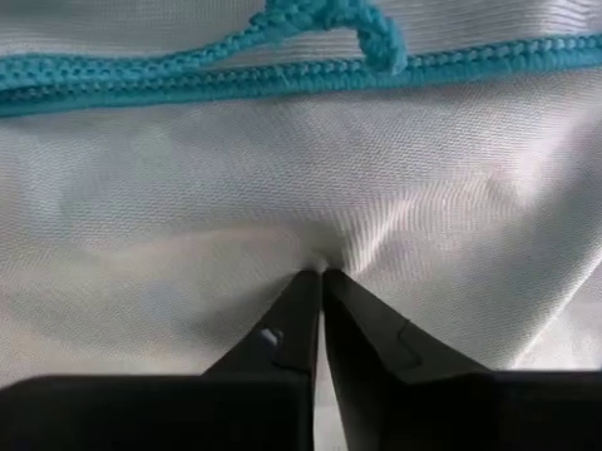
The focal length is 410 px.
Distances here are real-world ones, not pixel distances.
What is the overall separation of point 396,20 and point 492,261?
0.068 meters

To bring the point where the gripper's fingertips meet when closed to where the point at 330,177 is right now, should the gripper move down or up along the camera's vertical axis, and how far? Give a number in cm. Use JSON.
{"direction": "up", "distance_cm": 3.0}

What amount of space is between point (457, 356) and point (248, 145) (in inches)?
2.43

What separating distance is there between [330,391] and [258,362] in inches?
2.75

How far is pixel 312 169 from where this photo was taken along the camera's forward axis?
9.6cm

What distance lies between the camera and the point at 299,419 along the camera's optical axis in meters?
0.035

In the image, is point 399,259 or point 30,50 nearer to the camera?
point 30,50

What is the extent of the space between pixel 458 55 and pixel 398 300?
0.063 meters

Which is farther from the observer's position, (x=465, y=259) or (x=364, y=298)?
(x=465, y=259)

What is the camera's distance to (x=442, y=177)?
10.2 cm

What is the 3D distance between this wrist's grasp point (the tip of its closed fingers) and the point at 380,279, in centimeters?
1.4

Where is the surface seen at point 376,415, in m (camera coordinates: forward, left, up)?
(0.065, -0.012, -0.030)

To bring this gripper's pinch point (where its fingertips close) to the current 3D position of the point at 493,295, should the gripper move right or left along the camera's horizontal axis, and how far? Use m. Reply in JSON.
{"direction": "right", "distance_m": 0.047}

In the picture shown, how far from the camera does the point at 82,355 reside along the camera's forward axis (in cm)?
10.8

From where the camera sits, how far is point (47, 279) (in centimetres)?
9.8

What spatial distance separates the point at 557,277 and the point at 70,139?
0.130m

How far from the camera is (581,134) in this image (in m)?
0.107

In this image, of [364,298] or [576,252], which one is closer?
[364,298]

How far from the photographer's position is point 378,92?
0.321 feet

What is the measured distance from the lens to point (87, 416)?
0.034 m

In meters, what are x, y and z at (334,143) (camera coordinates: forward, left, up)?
(0.096, -0.008, 0.019)

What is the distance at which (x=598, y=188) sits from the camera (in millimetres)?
109

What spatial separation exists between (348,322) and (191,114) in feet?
0.193

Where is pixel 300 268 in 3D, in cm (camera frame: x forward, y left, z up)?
(10.7, 0.0, -1.1)

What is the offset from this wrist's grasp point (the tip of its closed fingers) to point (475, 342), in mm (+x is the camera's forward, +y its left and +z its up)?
(9, -43, -15)
